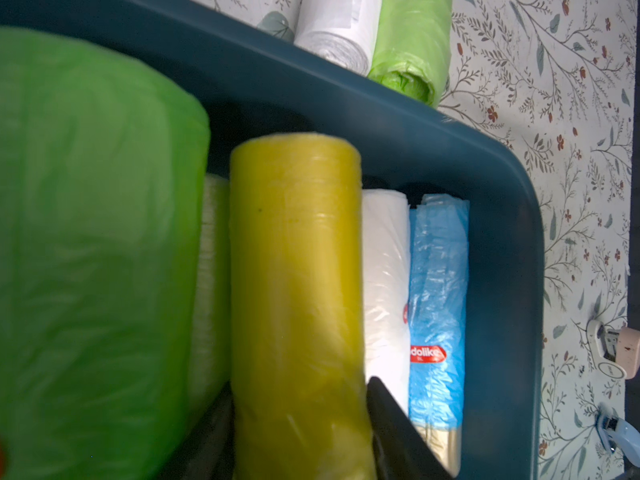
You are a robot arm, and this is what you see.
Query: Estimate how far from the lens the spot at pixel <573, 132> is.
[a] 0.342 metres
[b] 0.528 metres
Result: a
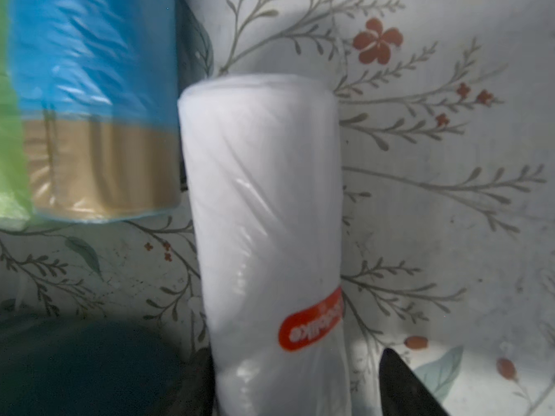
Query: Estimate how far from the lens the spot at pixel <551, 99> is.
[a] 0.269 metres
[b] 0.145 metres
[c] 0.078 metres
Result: c
